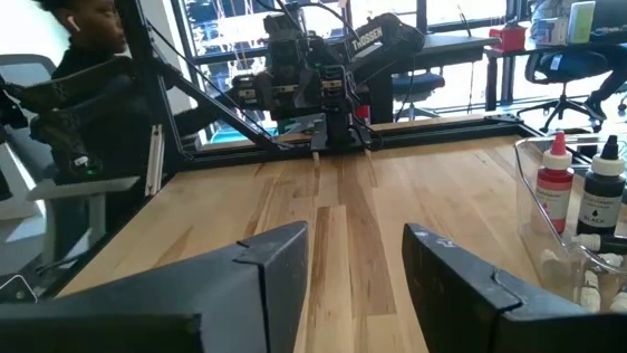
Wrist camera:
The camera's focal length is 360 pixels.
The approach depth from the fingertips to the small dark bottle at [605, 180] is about 24 centimetres.
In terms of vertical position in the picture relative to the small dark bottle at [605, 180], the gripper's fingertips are further down.
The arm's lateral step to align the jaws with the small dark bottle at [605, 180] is 27 centimetres right.
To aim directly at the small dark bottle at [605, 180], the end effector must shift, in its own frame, down.
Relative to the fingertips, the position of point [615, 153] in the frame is higher.
